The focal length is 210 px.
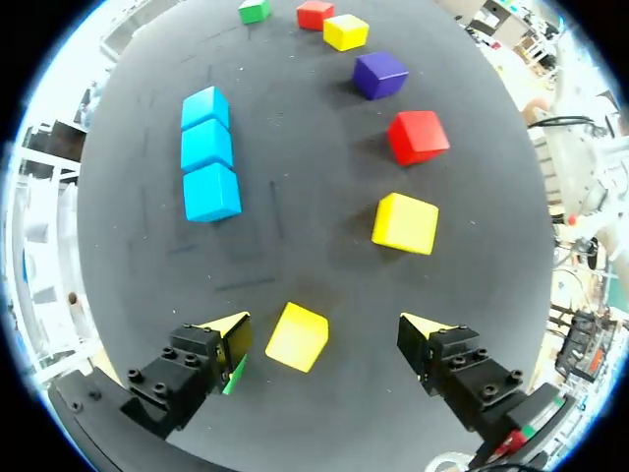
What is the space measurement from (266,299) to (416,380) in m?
0.15

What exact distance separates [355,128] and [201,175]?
0.11m

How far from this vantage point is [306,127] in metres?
0.14

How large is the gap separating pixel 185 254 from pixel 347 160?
0.15 m

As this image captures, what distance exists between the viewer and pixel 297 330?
0.370 ft

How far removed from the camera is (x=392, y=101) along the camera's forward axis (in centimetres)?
14.0

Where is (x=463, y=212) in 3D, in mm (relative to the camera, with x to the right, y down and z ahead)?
(115, -23, 142)

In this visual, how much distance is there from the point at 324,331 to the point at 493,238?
167mm

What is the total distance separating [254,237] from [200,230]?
4.6cm

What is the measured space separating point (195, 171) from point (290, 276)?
0.10 m

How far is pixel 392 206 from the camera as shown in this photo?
4.42 inches

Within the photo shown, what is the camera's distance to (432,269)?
14.2cm

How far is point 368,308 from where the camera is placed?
14.3 centimetres

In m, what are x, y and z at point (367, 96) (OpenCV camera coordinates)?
(0.036, -0.119, 0.139)

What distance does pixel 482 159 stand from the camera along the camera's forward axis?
141mm

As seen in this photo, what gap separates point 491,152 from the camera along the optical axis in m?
0.14

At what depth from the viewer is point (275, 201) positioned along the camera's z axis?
141 millimetres

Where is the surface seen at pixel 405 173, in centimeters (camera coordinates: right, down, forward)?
(6.1, -5.0, 14.1)
